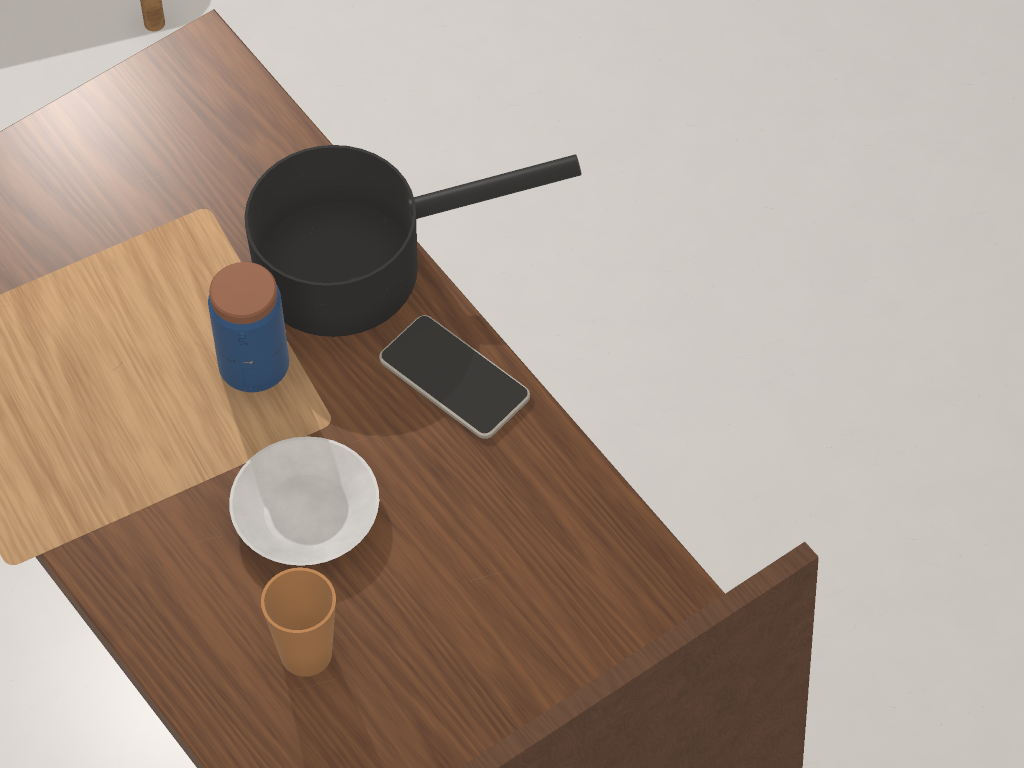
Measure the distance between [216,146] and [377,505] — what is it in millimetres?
482

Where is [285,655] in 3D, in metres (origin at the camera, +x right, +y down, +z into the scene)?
(-0.212, 0.255, 3.729)

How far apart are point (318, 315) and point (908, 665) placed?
1.105 m

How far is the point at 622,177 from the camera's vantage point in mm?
5119

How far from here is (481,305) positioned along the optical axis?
16.464 feet

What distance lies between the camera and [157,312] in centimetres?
399.0

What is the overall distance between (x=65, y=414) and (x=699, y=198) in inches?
54.37

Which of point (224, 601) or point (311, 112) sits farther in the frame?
point (311, 112)

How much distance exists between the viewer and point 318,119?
17.003 feet

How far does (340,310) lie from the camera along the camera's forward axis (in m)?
3.928

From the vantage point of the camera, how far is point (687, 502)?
485.4 cm

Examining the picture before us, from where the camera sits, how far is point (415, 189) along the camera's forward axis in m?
5.118

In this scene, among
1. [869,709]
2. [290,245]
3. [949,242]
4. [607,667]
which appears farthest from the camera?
[949,242]

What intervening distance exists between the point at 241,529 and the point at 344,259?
1.108 feet

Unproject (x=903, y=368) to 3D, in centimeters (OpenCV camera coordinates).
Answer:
(48.7, -1.9, 495.0)

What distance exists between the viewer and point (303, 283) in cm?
389.1

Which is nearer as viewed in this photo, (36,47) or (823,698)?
(823,698)

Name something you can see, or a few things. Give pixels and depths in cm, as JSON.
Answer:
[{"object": "plate", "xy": [304, 501], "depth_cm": 386.2}, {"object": "cup", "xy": [301, 619], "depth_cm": 376.6}]
